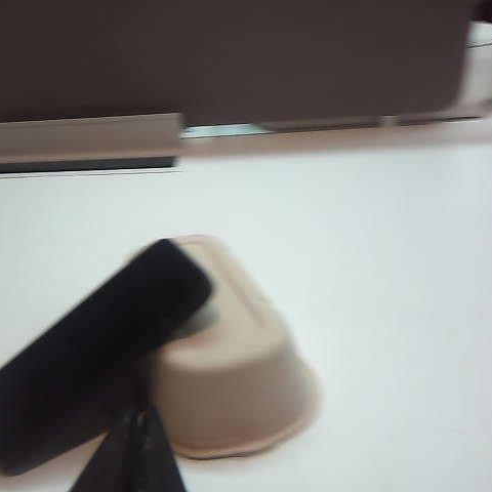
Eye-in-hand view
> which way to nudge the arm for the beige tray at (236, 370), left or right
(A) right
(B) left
(A) right
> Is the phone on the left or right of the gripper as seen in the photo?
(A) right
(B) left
(B) left
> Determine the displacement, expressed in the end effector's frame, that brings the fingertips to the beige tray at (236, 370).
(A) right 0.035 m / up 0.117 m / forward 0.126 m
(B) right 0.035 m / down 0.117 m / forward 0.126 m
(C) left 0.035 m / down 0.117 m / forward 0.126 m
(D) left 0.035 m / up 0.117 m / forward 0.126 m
(B) right 0.035 m / down 0.117 m / forward 0.126 m
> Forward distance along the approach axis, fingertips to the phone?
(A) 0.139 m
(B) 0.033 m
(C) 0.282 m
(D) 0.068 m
(A) 0.139 m
